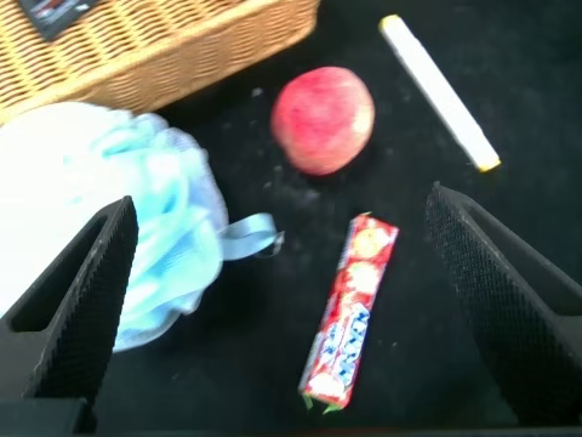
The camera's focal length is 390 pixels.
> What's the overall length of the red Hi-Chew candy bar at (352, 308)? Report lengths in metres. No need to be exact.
The real-world length of the red Hi-Chew candy bar at (352, 308) comes to approximately 0.13 m.
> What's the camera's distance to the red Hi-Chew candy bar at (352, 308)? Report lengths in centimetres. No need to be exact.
Seen from the camera, the red Hi-Chew candy bar at (352, 308) lies at a depth of 26 cm.
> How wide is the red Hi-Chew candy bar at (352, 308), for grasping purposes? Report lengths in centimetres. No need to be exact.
Side to side, the width of the red Hi-Chew candy bar at (352, 308) is about 3 cm.
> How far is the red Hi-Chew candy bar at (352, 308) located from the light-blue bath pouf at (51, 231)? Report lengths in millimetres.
The distance separating the red Hi-Chew candy bar at (352, 308) and the light-blue bath pouf at (51, 231) is roughly 187 mm.
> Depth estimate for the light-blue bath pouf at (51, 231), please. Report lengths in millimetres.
Seen from the camera, the light-blue bath pouf at (51, 231) lies at a depth of 178 mm.
